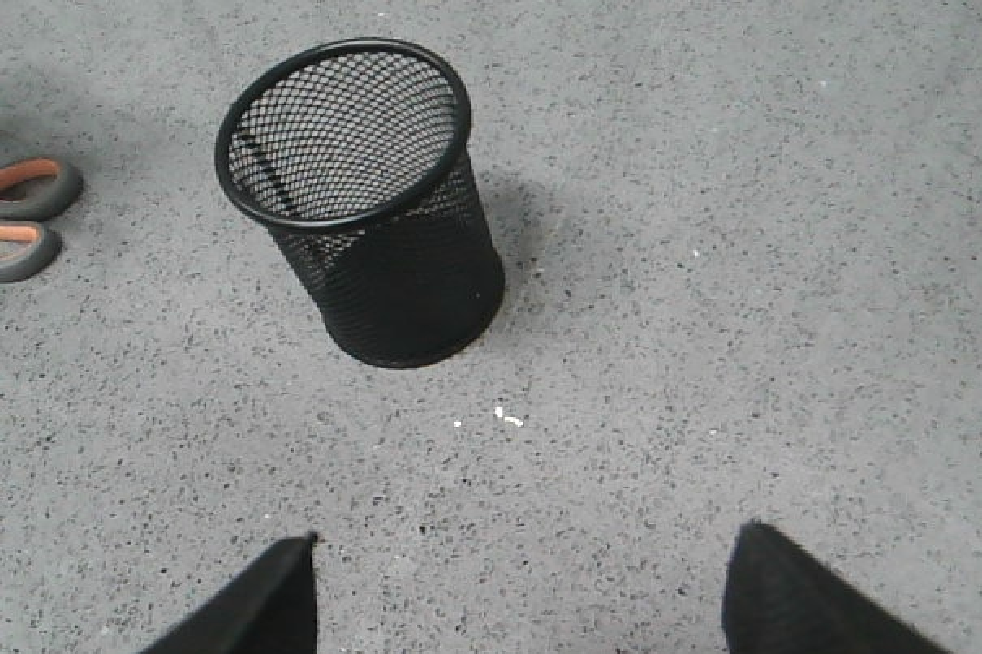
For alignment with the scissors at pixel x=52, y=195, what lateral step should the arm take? Left: 23.5 centimetres.
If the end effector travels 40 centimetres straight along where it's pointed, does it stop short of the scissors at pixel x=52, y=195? Nope.
